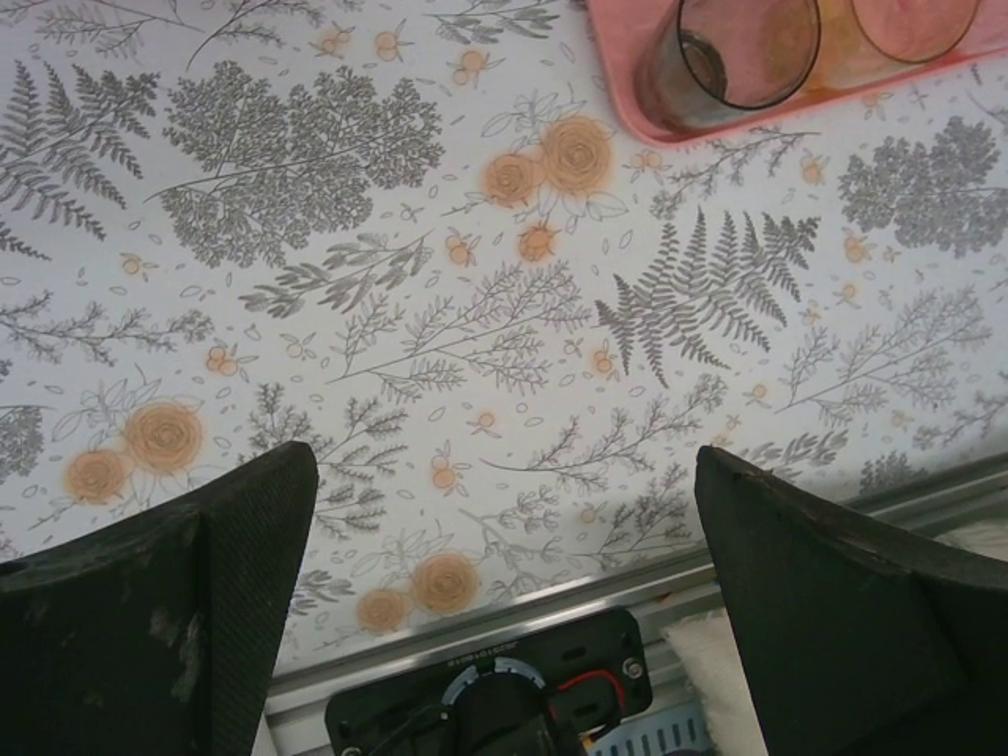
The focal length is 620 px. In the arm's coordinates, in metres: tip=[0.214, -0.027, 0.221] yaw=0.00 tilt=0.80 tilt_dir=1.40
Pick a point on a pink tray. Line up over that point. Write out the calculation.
Pink tray: pixel (627, 24)
Where the gripper would land: (446, 380)
Offset right in the picture: about 0.106 m
Offset up in the picture: about 0.205 m
Picture right, in the arm's axes = (cos(yaw), sin(yaw)) = (cos(0.00), sin(0.00)) = (1.000, 0.000)
Picture up, in the arm's axes = (-sin(yaw), cos(yaw)) = (0.000, 1.000)
Move = offset right * picture right + offset up * picture up = 0.106 * (1.000, 0.000) + 0.205 * (0.000, 1.000) = (0.106, 0.205) m
Target = tip + move = (0.214, -0.027) + (0.106, 0.205) = (0.320, 0.178) m
Length of the move = sqrt(0.106^2 + 0.205^2) = 0.231 m
Lined up already (within 0.02 m)? 0.231 >= 0.02, so no
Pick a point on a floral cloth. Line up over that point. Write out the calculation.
Floral cloth: pixel (366, 229)
Where the gripper would land: (446, 380)
Offset right in the picture: about -0.044 m
Offset up in the picture: about 0.086 m
Picture right, in the arm's axes = (cos(yaw), sin(yaw)) = (cos(0.00), sin(0.00)) = (1.000, 0.000)
Picture up, in the arm's axes = (-sin(yaw), cos(yaw)) = (0.000, 1.000)
Move = offset right * picture right + offset up * picture up = -0.044 * (1.000, 0.000) + 0.086 * (0.000, 1.000) = (-0.044, 0.086) m
Target = tip + move = (0.214, -0.027) + (-0.044, 0.086) = (0.170, 0.059) m
Length of the move = sqrt((-0.044)^2 + 0.086^2) = 0.097 m
Lined up already (within 0.02 m)? 0.097 >= 0.02, so no
